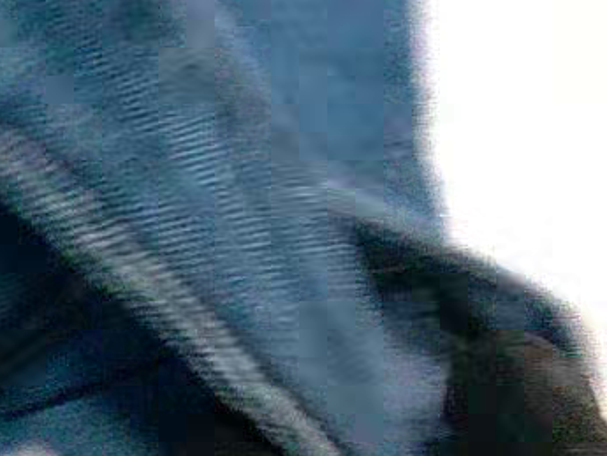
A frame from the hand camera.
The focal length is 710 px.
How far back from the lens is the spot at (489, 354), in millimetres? 72mm.
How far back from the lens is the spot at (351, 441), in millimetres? 69mm.
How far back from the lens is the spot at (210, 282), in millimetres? 67mm.
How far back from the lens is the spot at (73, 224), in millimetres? 66mm.
